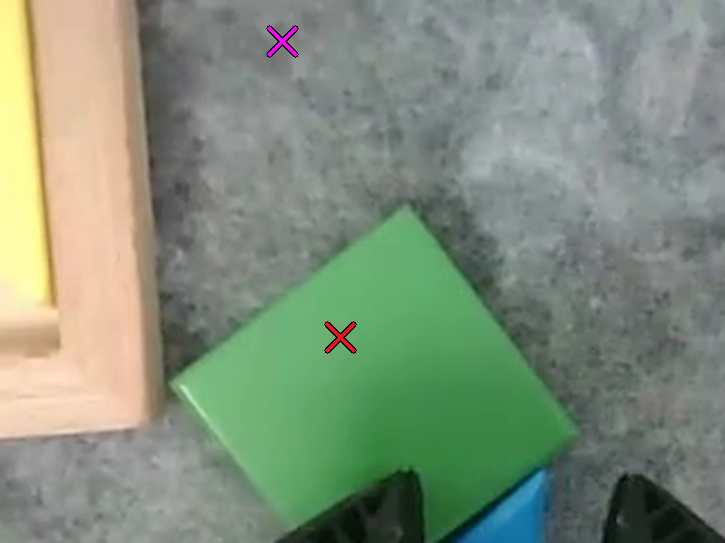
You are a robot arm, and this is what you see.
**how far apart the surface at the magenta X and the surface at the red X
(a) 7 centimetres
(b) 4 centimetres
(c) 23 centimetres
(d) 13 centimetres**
b

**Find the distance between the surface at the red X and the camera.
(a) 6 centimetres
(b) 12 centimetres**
b

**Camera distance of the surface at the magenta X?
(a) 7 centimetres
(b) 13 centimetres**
b

